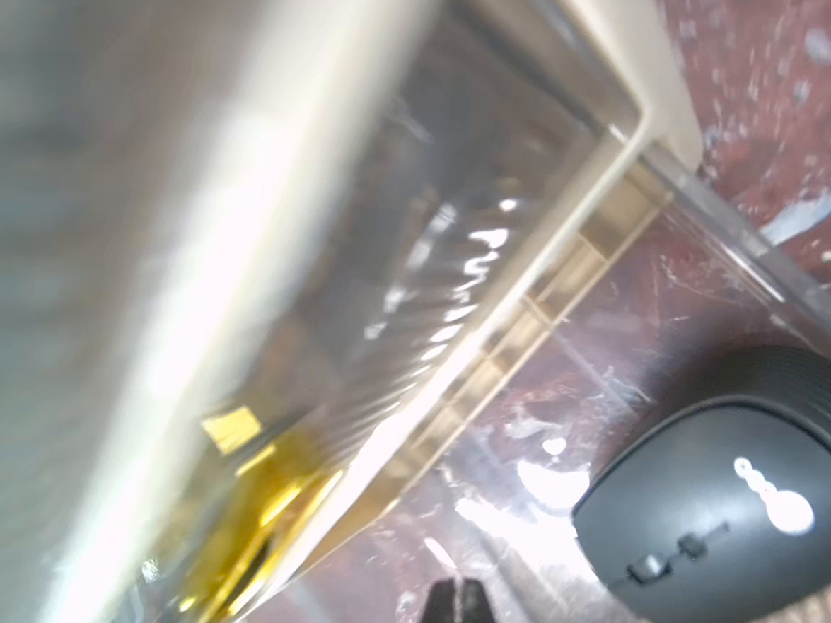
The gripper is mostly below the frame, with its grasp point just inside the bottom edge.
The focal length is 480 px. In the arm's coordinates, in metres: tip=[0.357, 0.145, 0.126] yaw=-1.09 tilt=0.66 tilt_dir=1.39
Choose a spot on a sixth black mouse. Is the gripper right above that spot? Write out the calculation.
Sixth black mouse: at (742, 496)
Going straight down, the gripper lands at: (602, 450)
Offset right in the image ≈ 0.048 m
Offset up in the image ≈ 0.009 m, ignoring height (the point only appears below the landing spot because of the viewpoint)
Image right, in the arm's axes = (cos(yaw), sin(yaw)) = (cos(-1.09), sin(-1.09)) = (0.462, -0.887)
Image up, in the arm's axes = (-sin(yaw), cos(yaw)) = (0.887, 0.462)
Move = offset right × image right + offset up × image up = 0.048 × (0.462, -0.887) + 0.009 × (0.887, 0.462) = (0.030, -0.038) m
New position = tip + move = (0.357, 0.145) + (0.030, -0.038) = (0.387, 0.107) m
Length of the move = √(0.030² + (-0.038)²) = 0.048 m
Lined up (within 0.02 m)? 0.048 ≥ 0.02, so no
